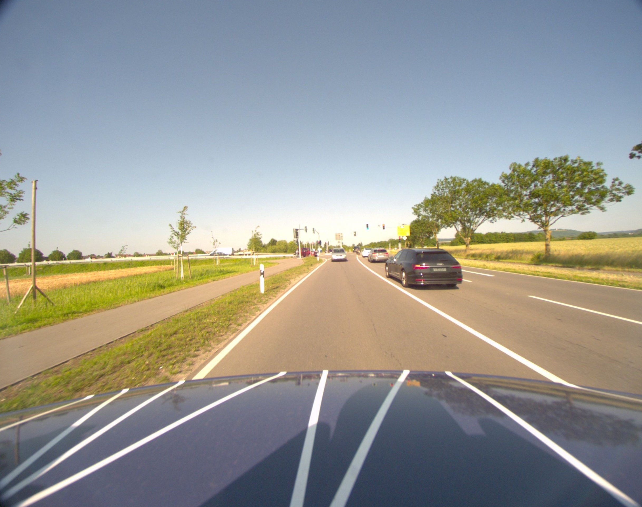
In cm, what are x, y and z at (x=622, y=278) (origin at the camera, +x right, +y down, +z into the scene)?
(1402, 118, 1086)

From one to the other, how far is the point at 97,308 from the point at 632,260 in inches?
1128

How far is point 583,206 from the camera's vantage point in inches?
762

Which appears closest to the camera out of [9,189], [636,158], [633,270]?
[9,189]

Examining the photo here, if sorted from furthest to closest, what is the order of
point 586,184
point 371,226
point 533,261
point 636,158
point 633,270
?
point 371,226, point 533,261, point 586,184, point 633,270, point 636,158

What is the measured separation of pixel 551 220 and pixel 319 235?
4214cm

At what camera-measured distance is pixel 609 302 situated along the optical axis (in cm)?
643

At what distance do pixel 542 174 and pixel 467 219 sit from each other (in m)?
15.1

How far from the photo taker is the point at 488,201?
3064 centimetres

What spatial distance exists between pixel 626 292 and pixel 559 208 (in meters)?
19.9

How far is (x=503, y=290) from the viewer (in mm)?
8525

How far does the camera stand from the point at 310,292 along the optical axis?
912 centimetres

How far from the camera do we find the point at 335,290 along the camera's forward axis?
31.0ft

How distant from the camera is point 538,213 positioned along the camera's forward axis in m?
20.6

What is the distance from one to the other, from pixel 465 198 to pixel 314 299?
3302 centimetres

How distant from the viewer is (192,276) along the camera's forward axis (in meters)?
17.7

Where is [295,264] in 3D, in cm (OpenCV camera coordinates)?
(-319, 130, 2968)

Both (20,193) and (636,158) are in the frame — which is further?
(636,158)

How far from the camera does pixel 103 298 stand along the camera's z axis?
10107 millimetres

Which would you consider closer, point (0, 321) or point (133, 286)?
point (0, 321)

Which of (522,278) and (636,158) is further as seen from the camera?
(636,158)

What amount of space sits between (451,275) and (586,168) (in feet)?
72.7

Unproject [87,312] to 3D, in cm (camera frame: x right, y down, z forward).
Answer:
(-793, 200, 829)
